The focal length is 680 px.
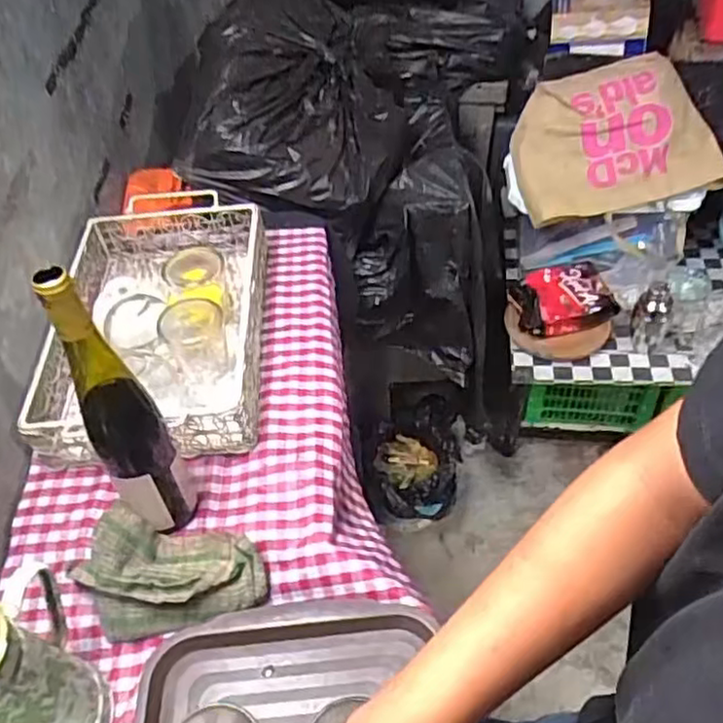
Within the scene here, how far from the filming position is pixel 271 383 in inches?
35.47

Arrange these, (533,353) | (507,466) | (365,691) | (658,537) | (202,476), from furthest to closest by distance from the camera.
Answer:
(507,466) → (533,353) → (202,476) → (365,691) → (658,537)

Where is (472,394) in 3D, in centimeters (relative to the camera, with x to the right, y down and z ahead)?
(27.0, 8.5, 163.7)

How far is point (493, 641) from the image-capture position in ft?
1.214

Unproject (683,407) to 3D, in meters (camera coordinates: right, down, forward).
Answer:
(0.171, 0.025, 0.355)

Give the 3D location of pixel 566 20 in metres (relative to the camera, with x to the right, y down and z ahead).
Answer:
(0.489, -0.801, 1.657)

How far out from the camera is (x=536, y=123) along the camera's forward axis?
137.9 centimetres

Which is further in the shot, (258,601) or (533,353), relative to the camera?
(533,353)

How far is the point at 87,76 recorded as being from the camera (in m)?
1.169

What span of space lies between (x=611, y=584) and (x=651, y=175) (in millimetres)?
1201

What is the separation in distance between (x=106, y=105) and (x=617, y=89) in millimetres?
999

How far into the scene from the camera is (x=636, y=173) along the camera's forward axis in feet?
4.502

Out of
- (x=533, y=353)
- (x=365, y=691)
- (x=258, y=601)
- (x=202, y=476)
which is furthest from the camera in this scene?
(x=533, y=353)

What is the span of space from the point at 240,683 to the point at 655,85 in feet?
4.440

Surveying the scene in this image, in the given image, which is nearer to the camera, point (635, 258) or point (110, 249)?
point (110, 249)

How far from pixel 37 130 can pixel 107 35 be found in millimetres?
410

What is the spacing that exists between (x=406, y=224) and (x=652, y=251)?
618mm

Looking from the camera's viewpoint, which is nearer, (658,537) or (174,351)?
(658,537)

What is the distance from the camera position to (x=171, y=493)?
0.744m

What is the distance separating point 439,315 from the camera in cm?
131.6

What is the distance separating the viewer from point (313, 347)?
3.095ft

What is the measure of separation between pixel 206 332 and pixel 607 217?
0.986 metres

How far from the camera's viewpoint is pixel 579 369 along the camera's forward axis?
54.58 inches
